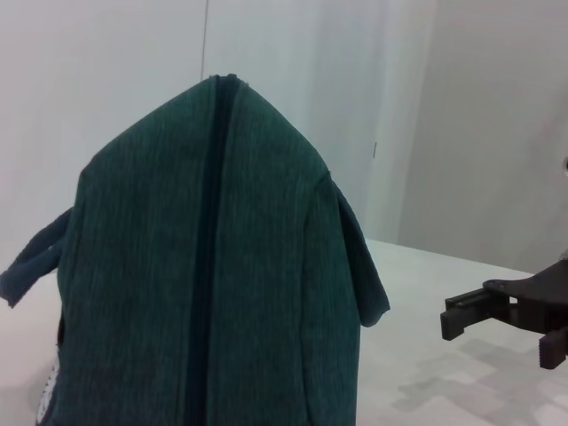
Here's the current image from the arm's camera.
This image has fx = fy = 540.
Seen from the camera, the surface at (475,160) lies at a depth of 145.9 centimeters.
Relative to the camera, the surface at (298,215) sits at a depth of 24.6 centimeters.
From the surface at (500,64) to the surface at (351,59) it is 55.6 centimeters.
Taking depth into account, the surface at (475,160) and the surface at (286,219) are 133.1 centimeters apart.
